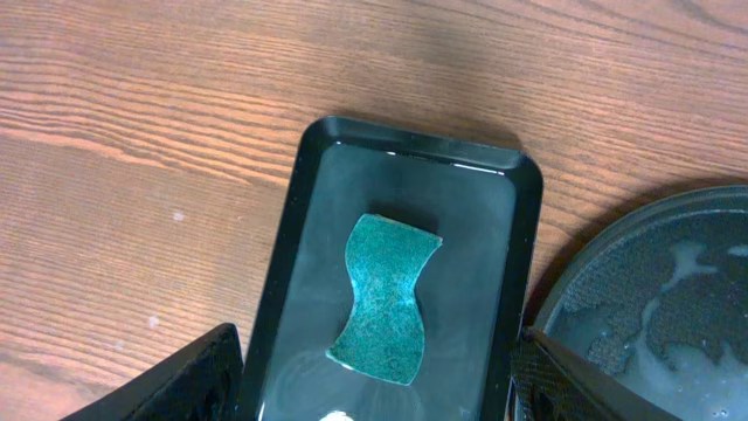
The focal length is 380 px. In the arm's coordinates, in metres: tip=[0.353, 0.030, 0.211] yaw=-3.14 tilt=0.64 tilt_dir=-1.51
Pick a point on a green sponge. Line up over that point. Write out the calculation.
Green sponge: at (386, 297)
Going straight down, the gripper lands at: (384, 304)
Offset right in the image: about 0.001 m
Offset up in the image: about 0.004 m
Image right, in the arm's axes = (cos(yaw), sin(yaw)) = (cos(-3.14), sin(-3.14)) = (-1.000, -0.002)
Image up, in the arm's axes = (-sin(yaw), cos(yaw)) = (0.002, -1.000)
Move = offset right * image right + offset up * image up = 0.001 * (-1.000, -0.002) + 0.004 * (0.002, -1.000) = (-0.001, -0.004) m
Goal = tip + move = (0.353, 0.030) + (-0.001, -0.004) = (0.352, 0.026) m
Length of the move = sqrt((-0.001)^2 + (-0.004)^2) = 0.004 m
Lined up before moving (within 0.02 m)? 0.004 < 0.02, so yes
